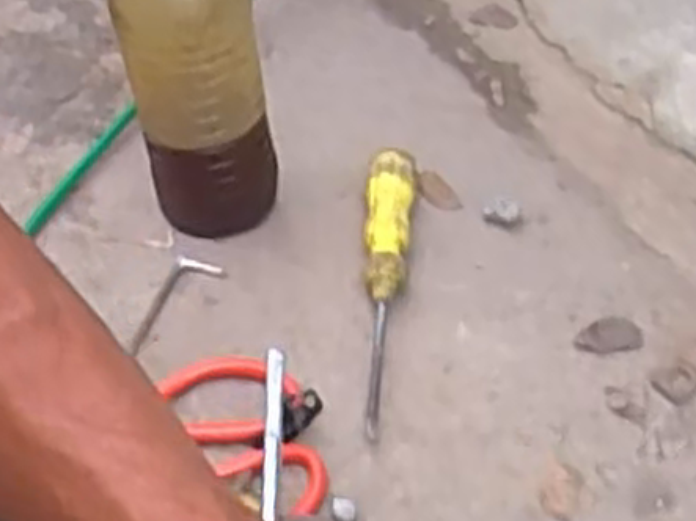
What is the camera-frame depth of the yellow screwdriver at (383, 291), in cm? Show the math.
Edge pixels: (403, 150), (363, 432)
Real span across the line of sight: about 16.0 cm
Span in pixels = sqrt((403 - 363)^2 + (432 - 150)^2) = 285 px
Focal length: about 1190 px
Depth = focal length * real span / span in pixels = 1190 * 16.0 / 285 = 66.8 cm
